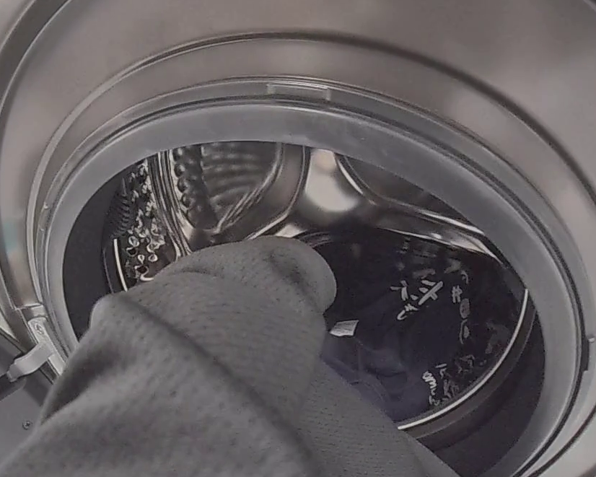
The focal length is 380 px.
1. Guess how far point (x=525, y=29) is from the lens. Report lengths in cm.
About 10.6 centimeters.
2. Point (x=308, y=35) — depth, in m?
About 0.121 meters.
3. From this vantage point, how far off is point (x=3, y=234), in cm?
About 21.8 centimeters.
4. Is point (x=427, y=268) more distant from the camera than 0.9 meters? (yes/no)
No.
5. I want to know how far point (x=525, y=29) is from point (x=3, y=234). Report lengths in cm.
About 31.6 centimeters.
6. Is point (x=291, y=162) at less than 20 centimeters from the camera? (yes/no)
No.
